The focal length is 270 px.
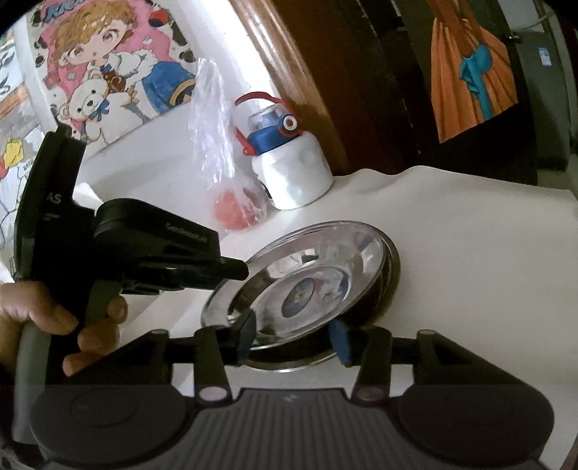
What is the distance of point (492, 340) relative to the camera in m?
0.13

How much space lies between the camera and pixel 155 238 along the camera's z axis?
0.14m

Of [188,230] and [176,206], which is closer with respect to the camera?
[188,230]

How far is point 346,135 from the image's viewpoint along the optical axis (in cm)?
43.2

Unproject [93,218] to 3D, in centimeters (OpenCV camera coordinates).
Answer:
(-10.9, -1.8, 11.7)

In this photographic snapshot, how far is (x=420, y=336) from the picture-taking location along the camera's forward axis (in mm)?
85

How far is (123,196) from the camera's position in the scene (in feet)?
1.12

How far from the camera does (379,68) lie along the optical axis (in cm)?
46.4

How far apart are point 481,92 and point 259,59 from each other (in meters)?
0.70

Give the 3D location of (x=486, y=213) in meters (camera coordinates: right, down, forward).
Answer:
(0.196, -0.038, 0.216)

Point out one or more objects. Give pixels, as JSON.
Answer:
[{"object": "larger steel bowl", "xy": [392, 271]}, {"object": "shiny steel plate", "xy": [307, 286]}]

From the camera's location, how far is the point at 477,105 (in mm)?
586

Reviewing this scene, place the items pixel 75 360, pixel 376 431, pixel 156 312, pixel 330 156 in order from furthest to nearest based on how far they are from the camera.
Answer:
pixel 330 156 → pixel 156 312 → pixel 75 360 → pixel 376 431

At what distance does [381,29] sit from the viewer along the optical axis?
0.42m

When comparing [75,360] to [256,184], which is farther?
[256,184]

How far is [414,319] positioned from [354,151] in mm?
359

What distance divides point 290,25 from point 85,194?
1.352 feet

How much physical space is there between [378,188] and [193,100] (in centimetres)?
28.8
